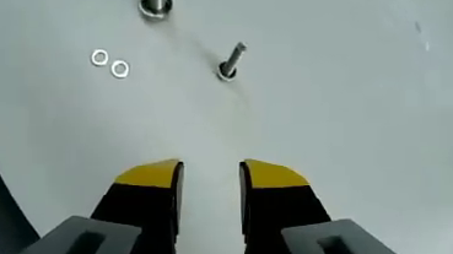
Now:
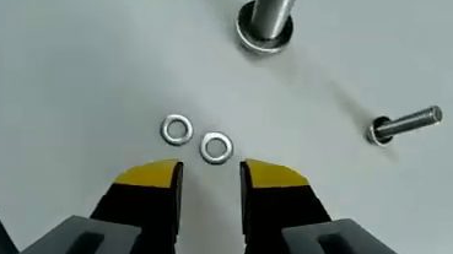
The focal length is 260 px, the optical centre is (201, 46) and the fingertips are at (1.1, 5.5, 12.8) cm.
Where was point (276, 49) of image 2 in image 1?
[162, 15]
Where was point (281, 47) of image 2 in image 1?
[165, 14]
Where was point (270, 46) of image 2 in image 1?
[159, 13]
